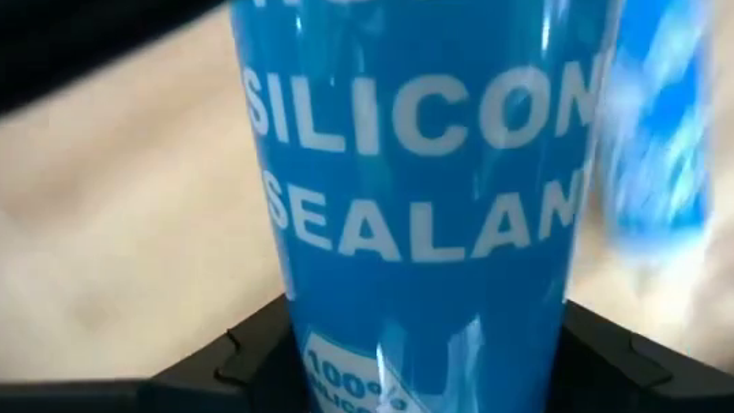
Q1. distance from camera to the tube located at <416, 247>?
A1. 54 mm.

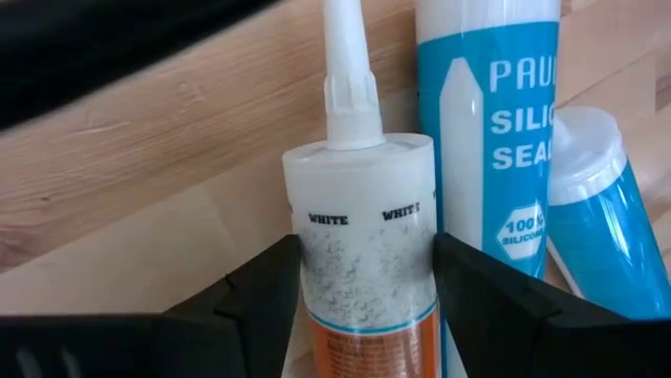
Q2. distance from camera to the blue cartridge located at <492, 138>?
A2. 114 mm.

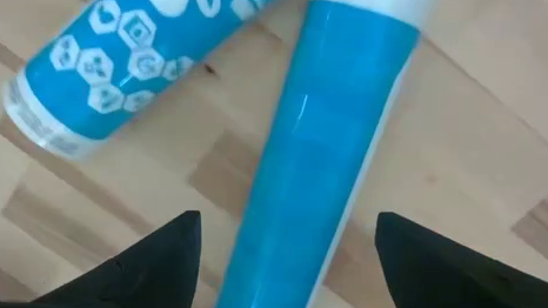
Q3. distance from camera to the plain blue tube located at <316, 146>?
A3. 158 mm.

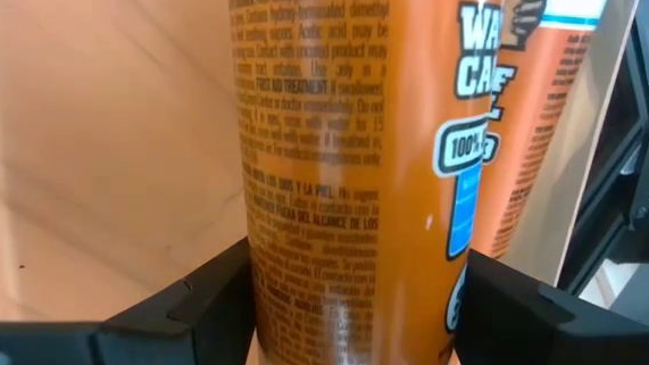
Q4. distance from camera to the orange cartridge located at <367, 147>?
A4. 59 mm.

